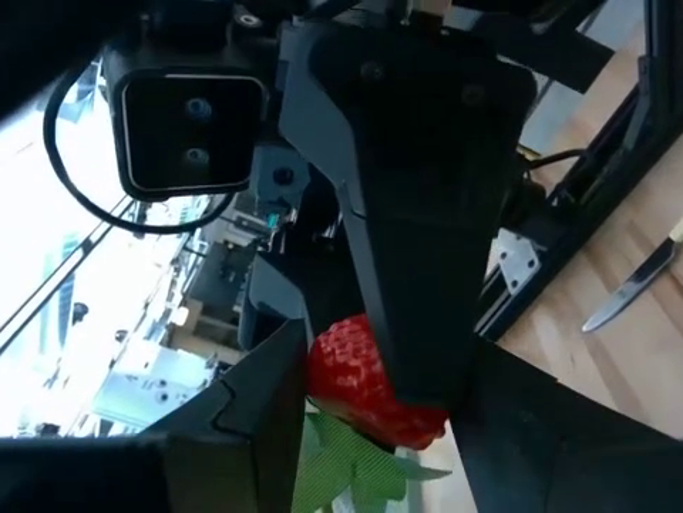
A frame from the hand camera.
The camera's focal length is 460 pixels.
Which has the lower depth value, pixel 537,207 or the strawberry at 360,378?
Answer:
the strawberry at 360,378
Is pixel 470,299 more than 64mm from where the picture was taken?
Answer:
yes
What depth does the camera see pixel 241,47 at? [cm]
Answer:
14.1cm
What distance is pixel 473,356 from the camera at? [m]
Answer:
0.087m
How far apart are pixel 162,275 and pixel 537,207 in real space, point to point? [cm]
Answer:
479.3cm
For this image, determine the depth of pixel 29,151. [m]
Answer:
4.102m
